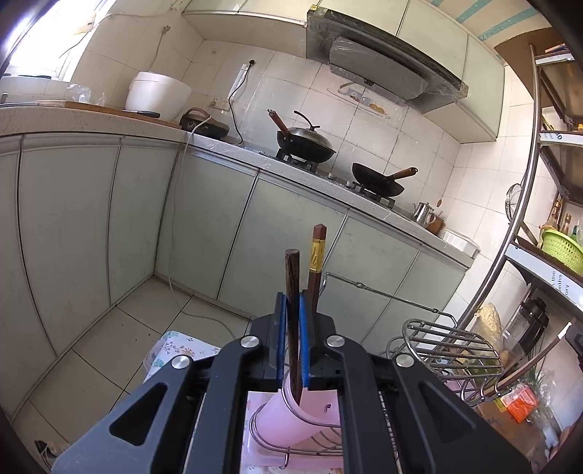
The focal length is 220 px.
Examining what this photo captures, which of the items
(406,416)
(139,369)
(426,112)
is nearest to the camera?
(406,416)

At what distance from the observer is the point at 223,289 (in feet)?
3.378

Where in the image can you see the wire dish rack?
(448, 346)

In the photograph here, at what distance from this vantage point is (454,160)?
1.273 meters

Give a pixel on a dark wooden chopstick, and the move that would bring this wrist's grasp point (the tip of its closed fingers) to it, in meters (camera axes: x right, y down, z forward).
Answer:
(293,310), offset (0.001, 0.002, -0.016)

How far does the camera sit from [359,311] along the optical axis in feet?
3.371

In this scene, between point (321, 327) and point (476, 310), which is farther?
point (476, 310)

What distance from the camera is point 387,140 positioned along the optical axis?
1282 mm

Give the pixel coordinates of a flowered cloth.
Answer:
(175, 350)

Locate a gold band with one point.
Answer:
(316,263)

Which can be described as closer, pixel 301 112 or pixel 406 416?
pixel 406 416

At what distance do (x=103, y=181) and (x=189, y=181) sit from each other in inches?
16.83

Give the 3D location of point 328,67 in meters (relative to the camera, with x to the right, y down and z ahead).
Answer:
(0.242, -1.144, 1.146)

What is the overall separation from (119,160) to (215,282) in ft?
2.300

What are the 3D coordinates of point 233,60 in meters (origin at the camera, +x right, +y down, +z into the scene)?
(-0.402, -1.243, 1.146)

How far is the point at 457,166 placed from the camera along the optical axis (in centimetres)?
124.2

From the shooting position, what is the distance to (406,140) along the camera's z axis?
4.165ft

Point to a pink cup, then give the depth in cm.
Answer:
(292, 419), 13.4 cm

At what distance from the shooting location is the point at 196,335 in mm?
866

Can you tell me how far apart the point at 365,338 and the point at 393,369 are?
1183mm

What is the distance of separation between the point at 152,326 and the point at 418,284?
4.083 feet

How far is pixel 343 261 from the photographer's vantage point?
3.113ft
